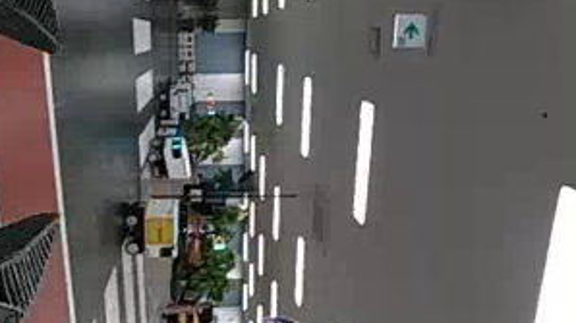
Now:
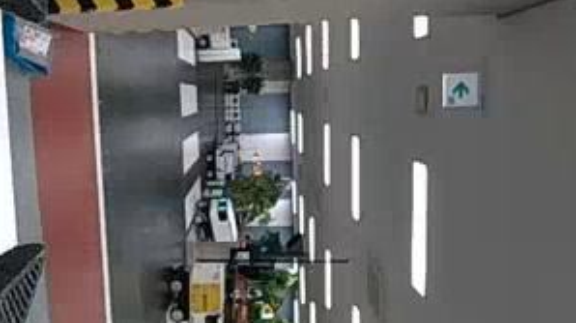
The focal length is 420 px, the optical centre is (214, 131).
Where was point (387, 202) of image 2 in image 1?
[335, 140]
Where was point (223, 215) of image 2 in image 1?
[177, 153]
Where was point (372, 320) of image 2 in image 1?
[316, 249]
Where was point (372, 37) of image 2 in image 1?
out of view
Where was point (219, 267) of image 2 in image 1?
[173, 203]
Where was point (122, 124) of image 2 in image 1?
[73, 59]
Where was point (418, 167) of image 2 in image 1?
[366, 106]
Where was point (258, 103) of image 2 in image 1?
[212, 42]
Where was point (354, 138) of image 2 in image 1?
[307, 78]
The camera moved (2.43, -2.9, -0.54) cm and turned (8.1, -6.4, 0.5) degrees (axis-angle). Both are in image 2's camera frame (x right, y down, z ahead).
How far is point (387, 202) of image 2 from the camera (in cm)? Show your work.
Same point in image 1: (335, 140)
Lens distortion: small
Without the rotation = (335, 140) rotated by (-8.1, 6.4, -0.5) degrees = (390, 200)
Parallax in x = 390 - 387 = 3 px, too small to triangulate
Depth by eye ≈ 499.8 cm
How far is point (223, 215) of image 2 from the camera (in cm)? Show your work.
Same point in image 1: (177, 153)
Lens distortion: small
Without the rotation = (177, 153) rotated by (-8.1, 6.4, -0.5) degrees = (224, 213)
Parallax in y = 213 - 215 = -2 px, too small to triangulate
Depth by eye ≈ 756.6 cm
